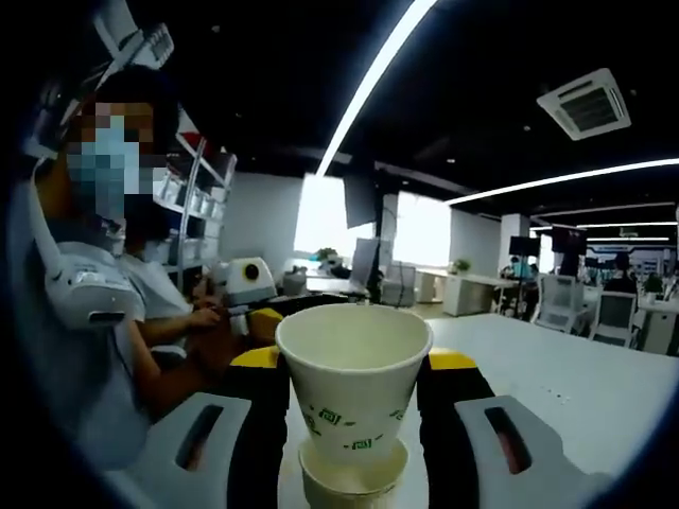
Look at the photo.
Q: how far away is the spot at (372, 296) from the spot at (267, 182)
(in m) Just the number.
A: 4.63
Q: What distance is the spot at (284, 202) from the camera at in m? Just the number.
A: 4.96
Q: From where this photo was taken, how far away is the spot at (246, 185) in m? Just the number.
A: 4.74
Q: Which is closest to the camera between the spot at (267, 182) and the spot at (372, 296)?
A: spot at (372, 296)
Q: Tell me how far into the scene the spot at (303, 271) sits, measured from the camera. (in m) Just the number.
A: 2.28
